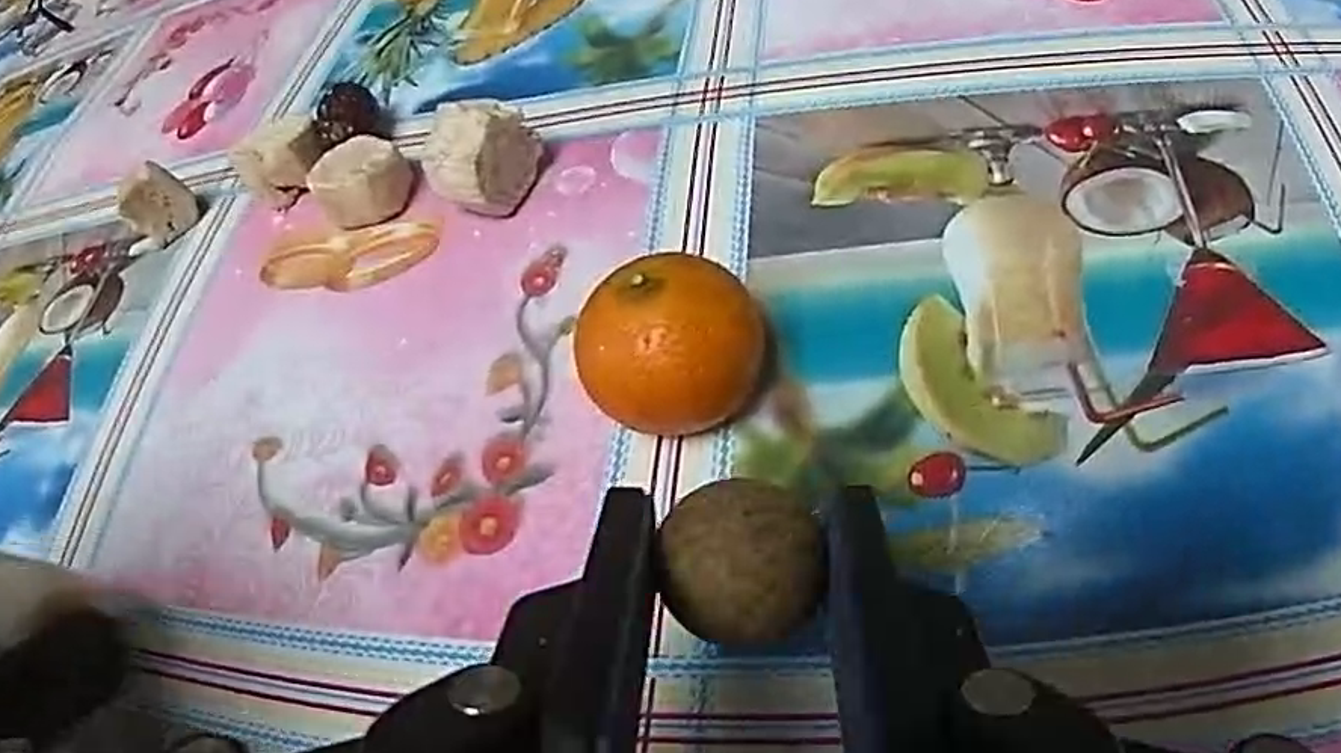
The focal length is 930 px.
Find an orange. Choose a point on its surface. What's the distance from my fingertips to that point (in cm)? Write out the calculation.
Where the fingertips would meet: at (738, 540), depth ≈ 12.9 cm
Orange: at (669, 334), depth ≈ 14.3 cm
Forward = object depth - fingertip depth = 14.3 - 12.9 = 1.4 cm
Right of the fingertips ≈ -1.0 cm
Down from the fingertips ≈ -2.9 cm
Total distance = √(forward² + right² + down²) = √(1.4² + (-1.0)² + (-2.9)²) = 3.4 cm
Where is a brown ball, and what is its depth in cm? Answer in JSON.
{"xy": [737, 545], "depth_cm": 10.7}
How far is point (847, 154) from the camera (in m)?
0.195
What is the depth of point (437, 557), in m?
0.150
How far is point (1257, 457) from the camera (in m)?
0.129
